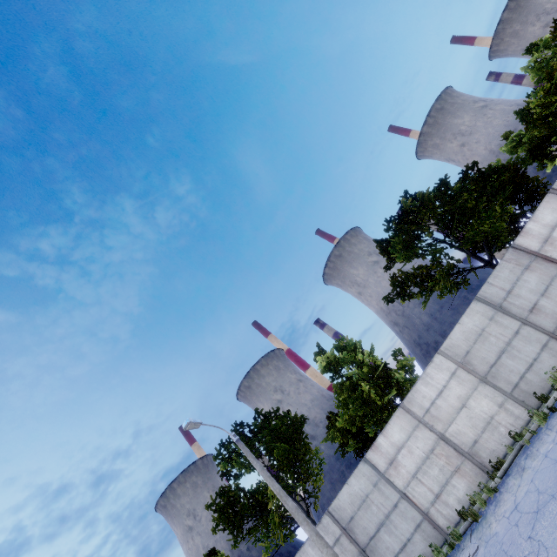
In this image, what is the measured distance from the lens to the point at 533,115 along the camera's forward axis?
57.9ft

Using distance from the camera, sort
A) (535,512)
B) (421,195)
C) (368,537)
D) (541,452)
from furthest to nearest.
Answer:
(421,195), (368,537), (541,452), (535,512)

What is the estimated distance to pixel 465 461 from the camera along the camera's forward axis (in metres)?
11.0

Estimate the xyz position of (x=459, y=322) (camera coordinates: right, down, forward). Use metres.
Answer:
(8.05, 1.95, 12.35)

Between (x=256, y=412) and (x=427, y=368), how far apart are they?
11.7m

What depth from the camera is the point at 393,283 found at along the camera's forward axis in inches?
657

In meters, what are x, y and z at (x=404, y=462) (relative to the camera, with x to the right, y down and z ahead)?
(5.32, 7.79, 11.79)

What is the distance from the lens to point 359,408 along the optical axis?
13477 millimetres

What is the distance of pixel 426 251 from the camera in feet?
54.5

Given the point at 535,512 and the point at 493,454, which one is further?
the point at 493,454

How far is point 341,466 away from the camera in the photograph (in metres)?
72.9

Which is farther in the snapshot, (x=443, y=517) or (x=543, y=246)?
(x=543, y=246)

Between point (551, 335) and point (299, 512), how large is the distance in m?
12.4

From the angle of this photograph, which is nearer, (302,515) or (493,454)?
(493,454)

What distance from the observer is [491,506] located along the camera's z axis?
9.37 metres

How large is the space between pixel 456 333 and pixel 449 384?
2.18 m

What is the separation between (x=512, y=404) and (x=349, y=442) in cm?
909

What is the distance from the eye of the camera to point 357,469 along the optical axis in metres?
12.4

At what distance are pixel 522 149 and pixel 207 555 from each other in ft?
172

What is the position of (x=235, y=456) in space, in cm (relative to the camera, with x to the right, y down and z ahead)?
(-281, 1159, 1814)

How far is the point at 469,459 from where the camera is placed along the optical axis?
10.9m

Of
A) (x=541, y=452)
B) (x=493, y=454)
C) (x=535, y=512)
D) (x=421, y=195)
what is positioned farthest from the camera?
(x=421, y=195)

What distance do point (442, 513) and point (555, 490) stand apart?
17.3ft
